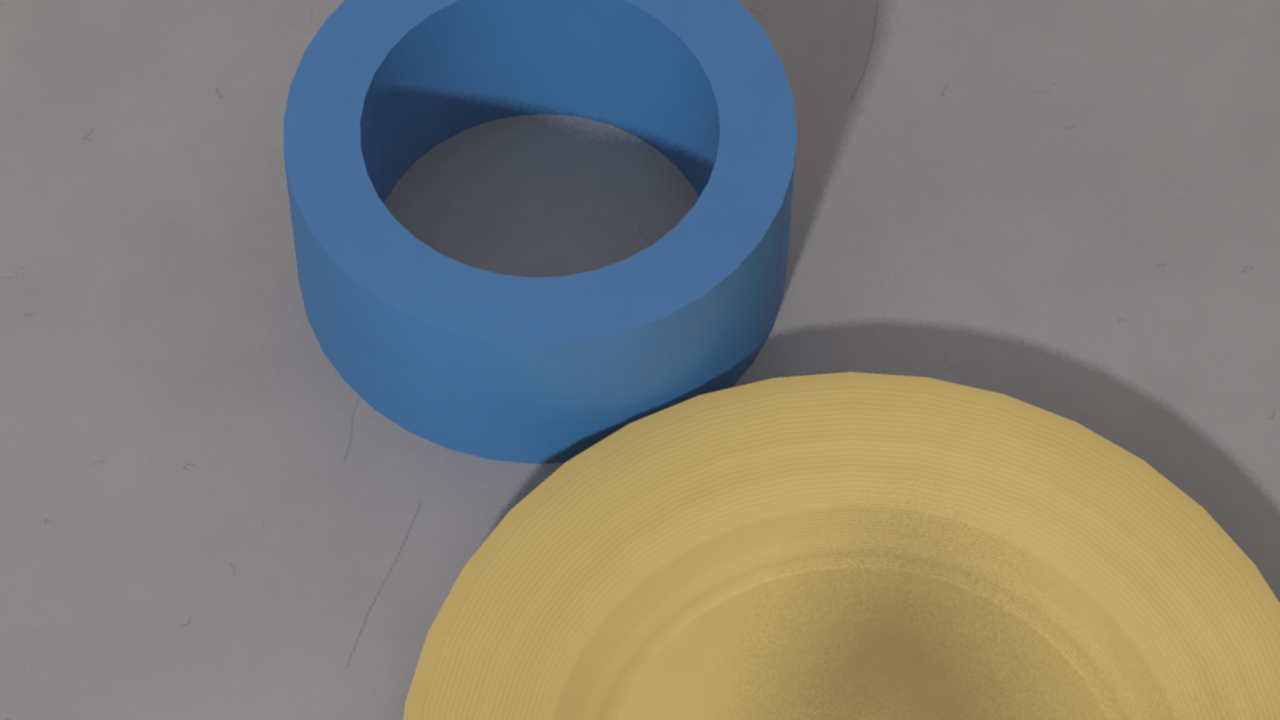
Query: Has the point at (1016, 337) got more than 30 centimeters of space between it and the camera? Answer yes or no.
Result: Yes
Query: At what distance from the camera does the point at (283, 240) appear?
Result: 84.3 centimeters
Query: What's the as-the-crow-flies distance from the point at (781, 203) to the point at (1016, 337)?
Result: 7.2 centimeters
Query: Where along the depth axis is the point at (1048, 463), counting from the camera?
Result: 79.8 centimeters
